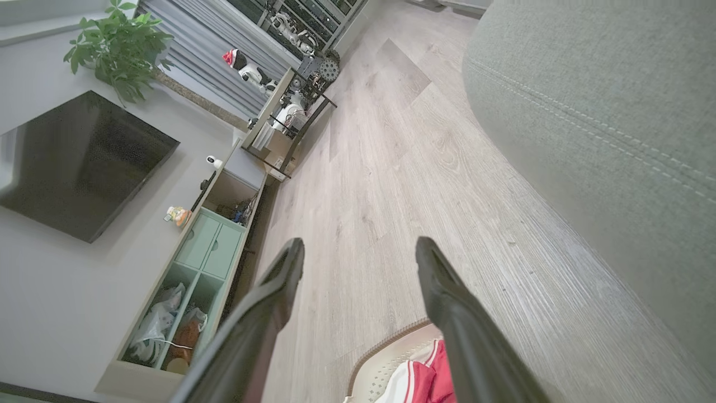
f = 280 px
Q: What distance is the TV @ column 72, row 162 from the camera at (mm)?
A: 1835 mm
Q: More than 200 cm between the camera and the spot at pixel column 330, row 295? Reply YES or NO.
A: NO
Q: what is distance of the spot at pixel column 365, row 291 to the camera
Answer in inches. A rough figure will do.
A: 35 in
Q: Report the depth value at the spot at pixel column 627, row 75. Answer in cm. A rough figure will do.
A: 20 cm
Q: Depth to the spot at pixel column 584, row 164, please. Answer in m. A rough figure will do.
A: 0.25 m
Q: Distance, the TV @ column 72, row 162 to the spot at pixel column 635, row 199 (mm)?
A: 2704 mm
